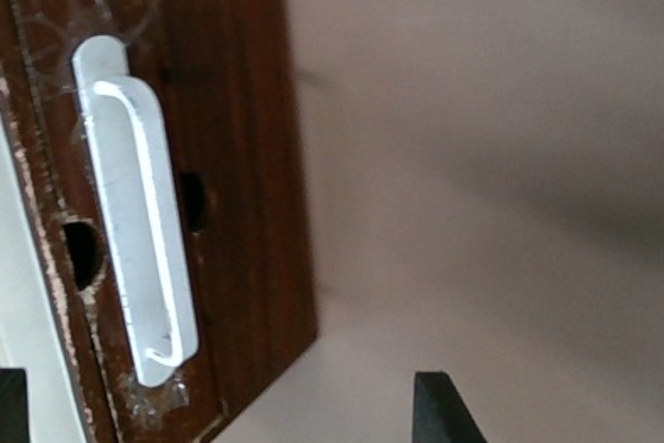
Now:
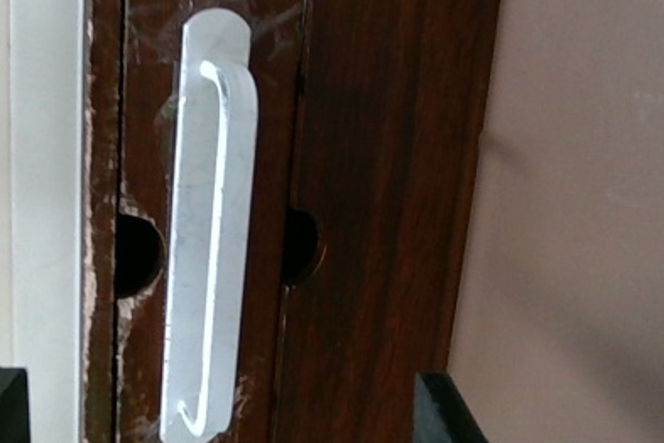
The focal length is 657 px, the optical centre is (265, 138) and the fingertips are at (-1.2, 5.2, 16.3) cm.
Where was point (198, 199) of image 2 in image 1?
[120, 190]
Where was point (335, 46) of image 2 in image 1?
[182, 38]
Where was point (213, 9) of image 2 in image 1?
[91, 37]
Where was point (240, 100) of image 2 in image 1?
[147, 105]
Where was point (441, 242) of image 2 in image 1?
[285, 159]
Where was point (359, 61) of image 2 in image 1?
[201, 44]
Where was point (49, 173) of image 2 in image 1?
out of view
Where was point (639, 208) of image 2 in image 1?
[417, 95]
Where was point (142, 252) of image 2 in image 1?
[84, 248]
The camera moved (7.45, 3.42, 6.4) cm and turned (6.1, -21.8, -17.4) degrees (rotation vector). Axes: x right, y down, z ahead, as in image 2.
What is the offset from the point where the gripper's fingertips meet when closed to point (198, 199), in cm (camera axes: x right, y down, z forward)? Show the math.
Match in image 1: (120, 190)
Lens distortion: small
Corrected for the turn = (120, 190) rotated by (-6.1, 21.8, 17.4) degrees = (350, 252)
Disparity in x = 350 − 198 = 152 px
Pixels from centre = 350 − 265 = 85 px
Depth = (focal length × move right − pixels from centre × move ahead) ÷ disparity = (657 × 7.45 − 85 × 6.4) ÷ 152 = (4894.65 − 544) ÷ 152 = 4350.65 ÷ 152 = 28.6 cm
Right of the camera = (x − centre x) × depth ÷ focal length = (198 − 265) × 28.6 ÷ 657 = -2.9 cm
Down from the camera = (y − centre y) × depth ÷ focal length = (199 − 138) × 28.6 ÷ 657 = 2.7 cm
Offset = (right, down, depth) − fingertips = (-2.9, 2.7, 28.6) − (-1.2, 5.2, 16.3) = (-1.7, -2.5, 12.3) cm
Between the fingers? no
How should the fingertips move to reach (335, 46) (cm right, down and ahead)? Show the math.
Match in image 1: (182, 38)
Lens distortion: small
Corrected for the turn = (182, 38) rotated by (-6.1, 21.8, 17.4) degrees = (456, 125)
Disparity in x = 456 − 335 = 121 px
Pixels from centre = 456 − 265 = 191 px
Depth = (focal length × move right − pixels from centre × move ahead) ÷ disparity = (657 × 7.45 − 191 × 6.4) ÷ 121 = (4894.65 − 1222.4) ÷ 121 = 3672.25 ÷ 121 = 30.3 cm
Right of the camera = (x − centre x) × depth ÷ focal length = (335 − 265) × 30.3 ÷ 657 = 3.2 cm
Down from the camera = (y − centre y) × depth ÷ focal length = (46 − 138) × 30.3 ÷ 657 = -4.2 cm
Offset = (right, down, depth) − fingertips = (3.2, -4.2, 30.3) − (-1.2, 5.2, 16.3) = (4.4, -9.4, 14.0) cm
Between the fingers? no
